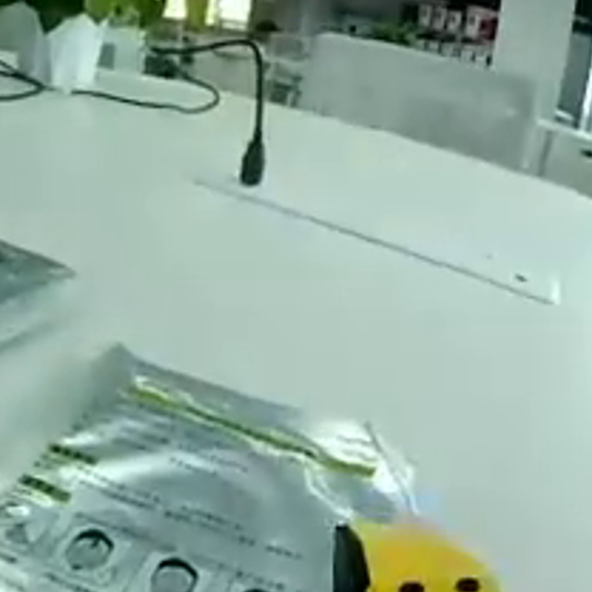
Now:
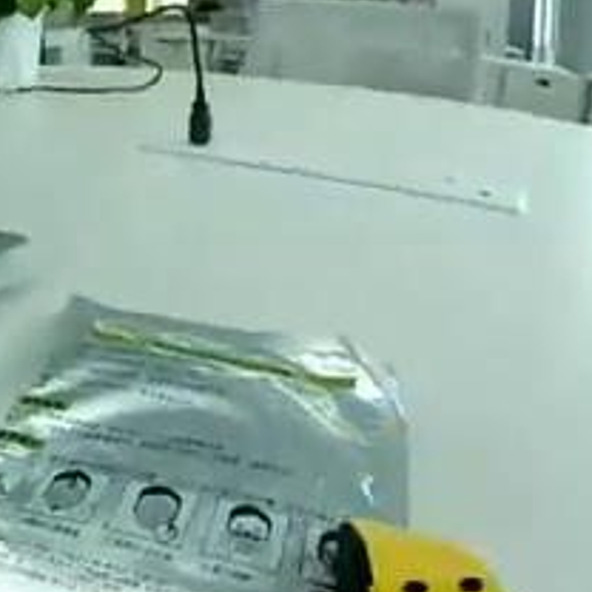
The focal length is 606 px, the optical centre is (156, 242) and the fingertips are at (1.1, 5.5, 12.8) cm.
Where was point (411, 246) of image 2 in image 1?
[443, 327]
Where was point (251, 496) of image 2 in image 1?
[263, 580]
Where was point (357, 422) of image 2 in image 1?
[371, 513]
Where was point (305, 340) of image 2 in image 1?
[331, 422]
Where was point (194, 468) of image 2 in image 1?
[213, 544]
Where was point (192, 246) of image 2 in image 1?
[232, 300]
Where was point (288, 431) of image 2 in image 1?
[305, 515]
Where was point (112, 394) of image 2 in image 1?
[141, 456]
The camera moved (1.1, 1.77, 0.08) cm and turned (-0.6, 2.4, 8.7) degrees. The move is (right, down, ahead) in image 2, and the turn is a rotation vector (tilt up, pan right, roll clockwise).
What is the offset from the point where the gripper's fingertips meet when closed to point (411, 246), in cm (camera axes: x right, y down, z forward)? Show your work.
In image 1: (443, 327)
Lens distortion: too large to triangulate
Depth ~ 29.2 cm
Right of the camera ~ 13.1 cm
Down from the camera ~ 0.2 cm
From the fingertips = (right, down, depth) - fingertips = (13.1, 0.2, 29.2) - (1.1, 5.5, 12.8) = (12.0, -5.3, 16.4) cm
Is that point where the fingertips would close? no
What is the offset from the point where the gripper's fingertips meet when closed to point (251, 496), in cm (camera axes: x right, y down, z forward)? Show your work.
In image 1: (263, 580)
Lens distortion: too large to triangulate
Depth ~ 13.6 cm
Right of the camera ~ 2.3 cm
Down from the camera ~ 6.1 cm
From the fingertips = (right, down, depth) - fingertips = (2.3, 6.1, 13.6) - (1.1, 5.5, 12.8) = (1.2, 0.6, 0.8) cm
Is that point where the fingertips would close? maybe
